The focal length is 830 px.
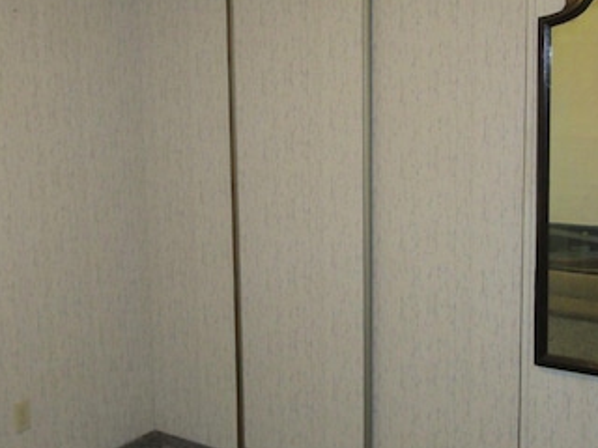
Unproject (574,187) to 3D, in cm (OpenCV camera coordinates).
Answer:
(88, -12, 268)

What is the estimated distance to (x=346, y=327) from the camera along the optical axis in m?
3.29

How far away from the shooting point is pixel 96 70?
11.4 ft

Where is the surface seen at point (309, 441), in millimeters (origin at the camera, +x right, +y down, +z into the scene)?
(41, 900, 3468)

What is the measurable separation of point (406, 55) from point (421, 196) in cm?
52

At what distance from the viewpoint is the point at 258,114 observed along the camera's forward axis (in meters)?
3.38

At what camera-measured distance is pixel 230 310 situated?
3.59m

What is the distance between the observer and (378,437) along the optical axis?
3324 millimetres

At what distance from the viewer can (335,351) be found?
10.9 feet

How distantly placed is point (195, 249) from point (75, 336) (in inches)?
24.8

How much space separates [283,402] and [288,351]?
0.23 meters

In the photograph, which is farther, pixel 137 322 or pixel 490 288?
pixel 137 322

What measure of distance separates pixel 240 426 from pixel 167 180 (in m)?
1.13

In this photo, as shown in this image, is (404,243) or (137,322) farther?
(137,322)

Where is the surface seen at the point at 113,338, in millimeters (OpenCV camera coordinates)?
(-826, 509, 3671)

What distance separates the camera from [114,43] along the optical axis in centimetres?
355

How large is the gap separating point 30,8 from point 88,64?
0.35m

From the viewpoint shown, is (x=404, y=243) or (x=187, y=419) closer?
(x=404, y=243)

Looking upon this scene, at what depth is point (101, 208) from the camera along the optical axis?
3562 mm

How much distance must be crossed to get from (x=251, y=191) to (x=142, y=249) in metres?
0.66

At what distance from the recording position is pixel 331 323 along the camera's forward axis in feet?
10.9
